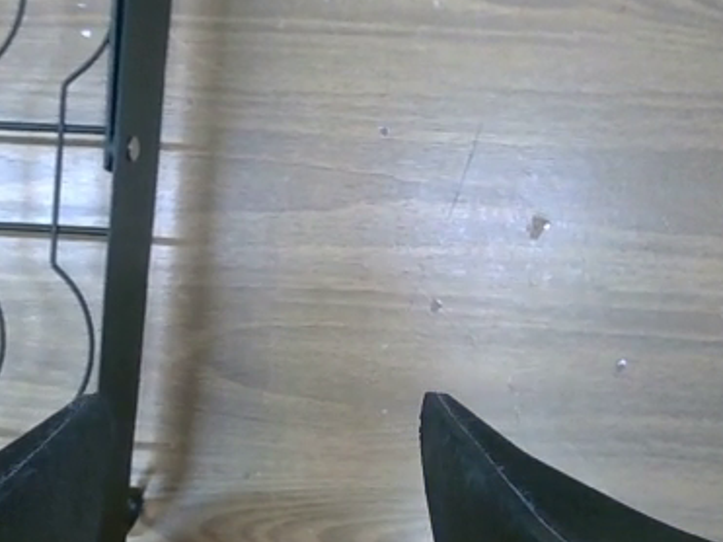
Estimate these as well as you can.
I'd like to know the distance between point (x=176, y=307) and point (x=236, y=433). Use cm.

Around 5.4 centimeters.

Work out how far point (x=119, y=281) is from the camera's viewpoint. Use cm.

About 24.1 centimeters.

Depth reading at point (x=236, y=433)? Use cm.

Point (x=236, y=433) sits about 29.1 centimeters away.

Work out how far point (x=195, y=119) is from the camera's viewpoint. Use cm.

Roughly 29.1 centimeters from the viewpoint.

